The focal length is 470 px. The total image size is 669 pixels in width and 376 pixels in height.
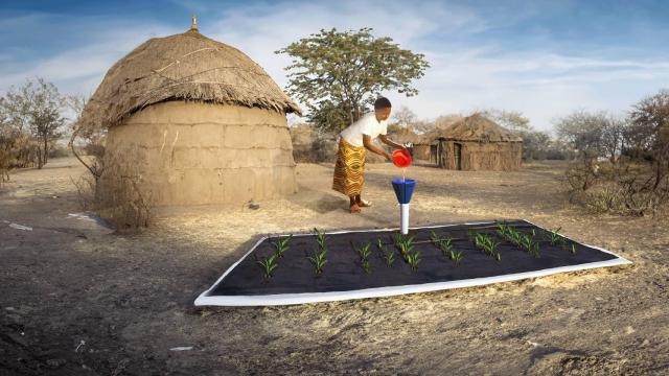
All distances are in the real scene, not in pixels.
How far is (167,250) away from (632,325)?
4.43m

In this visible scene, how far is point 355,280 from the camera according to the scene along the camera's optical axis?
3777 mm

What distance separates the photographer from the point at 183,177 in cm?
790

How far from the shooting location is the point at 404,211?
5371 millimetres

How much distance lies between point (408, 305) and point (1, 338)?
99.6 inches

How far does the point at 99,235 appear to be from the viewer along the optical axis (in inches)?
233

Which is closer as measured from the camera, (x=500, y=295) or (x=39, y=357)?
(x=39, y=357)

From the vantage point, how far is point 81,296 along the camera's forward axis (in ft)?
12.0

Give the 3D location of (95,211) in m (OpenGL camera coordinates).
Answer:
(-3.92, -0.39, -7.71)

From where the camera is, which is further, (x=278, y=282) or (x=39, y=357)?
(x=278, y=282)

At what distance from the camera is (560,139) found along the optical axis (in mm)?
36625

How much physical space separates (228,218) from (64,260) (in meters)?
2.83

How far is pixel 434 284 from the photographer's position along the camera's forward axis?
3600 mm

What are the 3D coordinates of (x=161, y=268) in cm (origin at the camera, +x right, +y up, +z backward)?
(-167, -78, -453)

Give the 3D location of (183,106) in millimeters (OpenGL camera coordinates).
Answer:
(-2583, 1403, -8031)

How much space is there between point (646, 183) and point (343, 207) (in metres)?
4.87

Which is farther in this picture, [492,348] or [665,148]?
[665,148]

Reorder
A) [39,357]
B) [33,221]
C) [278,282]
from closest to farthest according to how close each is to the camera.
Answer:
[39,357]
[278,282]
[33,221]

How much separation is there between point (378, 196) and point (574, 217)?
3967 mm

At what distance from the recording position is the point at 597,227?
627 centimetres

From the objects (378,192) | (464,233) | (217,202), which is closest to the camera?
(464,233)

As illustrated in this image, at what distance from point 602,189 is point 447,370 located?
7612 millimetres

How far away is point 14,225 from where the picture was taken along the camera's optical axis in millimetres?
6250
